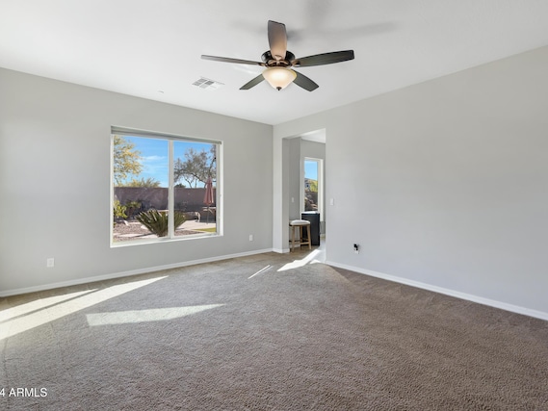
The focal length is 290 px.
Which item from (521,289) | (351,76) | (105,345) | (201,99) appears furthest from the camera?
(201,99)

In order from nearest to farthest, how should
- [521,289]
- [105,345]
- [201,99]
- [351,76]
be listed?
[105,345], [521,289], [351,76], [201,99]

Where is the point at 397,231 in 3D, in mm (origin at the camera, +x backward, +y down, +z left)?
(-4209, 382, -1817)

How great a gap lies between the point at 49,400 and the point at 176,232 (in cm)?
357

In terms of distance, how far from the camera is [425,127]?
387cm

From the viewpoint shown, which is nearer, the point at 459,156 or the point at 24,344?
the point at 24,344

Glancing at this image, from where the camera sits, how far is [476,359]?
2.20m

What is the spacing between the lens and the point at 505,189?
3156 mm

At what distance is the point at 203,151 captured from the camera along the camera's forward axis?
5.67 m

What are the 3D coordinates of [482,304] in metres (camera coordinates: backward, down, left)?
(-3.30, 1.16, -2.43)

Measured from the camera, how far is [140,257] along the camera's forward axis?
15.8 feet

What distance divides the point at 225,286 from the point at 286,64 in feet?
9.49

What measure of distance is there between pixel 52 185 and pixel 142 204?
3.96 feet

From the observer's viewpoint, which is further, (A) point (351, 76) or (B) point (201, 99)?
(B) point (201, 99)

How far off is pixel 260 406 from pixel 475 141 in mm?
3569

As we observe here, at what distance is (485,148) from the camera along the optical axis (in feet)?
10.8

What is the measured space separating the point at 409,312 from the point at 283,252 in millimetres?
3447

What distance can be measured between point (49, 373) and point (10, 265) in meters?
2.44

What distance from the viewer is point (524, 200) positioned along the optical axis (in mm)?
3019

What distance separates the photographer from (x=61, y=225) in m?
4.12

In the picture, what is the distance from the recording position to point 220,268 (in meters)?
5.07

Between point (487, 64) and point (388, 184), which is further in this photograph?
point (388, 184)

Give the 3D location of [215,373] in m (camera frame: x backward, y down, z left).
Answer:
(-2.10, 1.20, 0.41)
